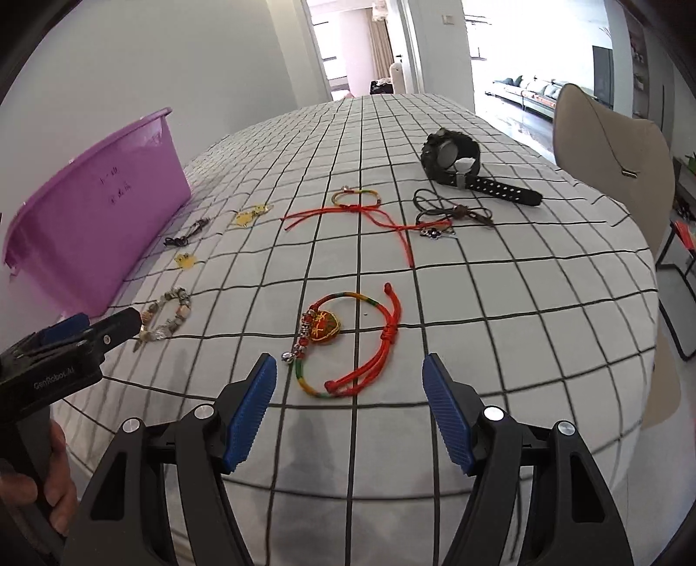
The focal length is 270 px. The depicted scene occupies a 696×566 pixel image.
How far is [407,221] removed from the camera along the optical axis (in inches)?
8.69

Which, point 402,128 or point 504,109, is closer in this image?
point 402,128

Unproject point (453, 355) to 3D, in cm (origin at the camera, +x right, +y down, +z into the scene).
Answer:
(5.6, 3.1, 13.5)

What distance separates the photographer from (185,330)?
0.187 metres

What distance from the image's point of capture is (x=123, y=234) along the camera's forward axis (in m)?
0.265

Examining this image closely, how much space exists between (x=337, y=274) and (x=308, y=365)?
0.073 m

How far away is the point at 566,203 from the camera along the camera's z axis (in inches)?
8.07

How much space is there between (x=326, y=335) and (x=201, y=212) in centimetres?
32.6

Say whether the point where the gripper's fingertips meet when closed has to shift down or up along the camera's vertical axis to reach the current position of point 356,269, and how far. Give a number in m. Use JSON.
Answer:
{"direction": "up", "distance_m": 0.057}

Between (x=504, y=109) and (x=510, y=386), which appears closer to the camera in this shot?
(x=510, y=386)

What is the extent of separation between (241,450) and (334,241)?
180mm

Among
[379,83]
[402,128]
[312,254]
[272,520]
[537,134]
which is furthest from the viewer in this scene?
[379,83]

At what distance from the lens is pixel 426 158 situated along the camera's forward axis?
0.244 m

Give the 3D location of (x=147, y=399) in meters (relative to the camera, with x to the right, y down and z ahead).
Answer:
(-0.152, 0.077, 0.148)

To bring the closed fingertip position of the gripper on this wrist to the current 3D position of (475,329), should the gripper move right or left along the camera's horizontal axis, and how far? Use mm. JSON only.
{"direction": "right", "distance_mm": 72}

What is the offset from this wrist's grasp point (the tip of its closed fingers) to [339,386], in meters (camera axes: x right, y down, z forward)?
(-0.006, 0.010, 0.005)

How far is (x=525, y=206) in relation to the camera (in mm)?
211

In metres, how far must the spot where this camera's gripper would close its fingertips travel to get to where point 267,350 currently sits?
0.061

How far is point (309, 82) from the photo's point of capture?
1643 mm

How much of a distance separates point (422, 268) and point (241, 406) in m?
0.146

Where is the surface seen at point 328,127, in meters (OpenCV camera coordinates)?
(-0.048, -0.392, 0.530)

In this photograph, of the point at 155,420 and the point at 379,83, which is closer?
the point at 155,420

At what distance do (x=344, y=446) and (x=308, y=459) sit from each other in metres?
0.020

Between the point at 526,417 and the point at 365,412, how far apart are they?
8.3cm

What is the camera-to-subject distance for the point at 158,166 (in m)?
0.316

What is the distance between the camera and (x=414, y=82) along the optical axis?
178.4 centimetres

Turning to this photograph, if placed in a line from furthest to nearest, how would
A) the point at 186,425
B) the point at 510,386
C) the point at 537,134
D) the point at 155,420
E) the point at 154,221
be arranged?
the point at 537,134 > the point at 154,221 > the point at 155,420 > the point at 510,386 > the point at 186,425
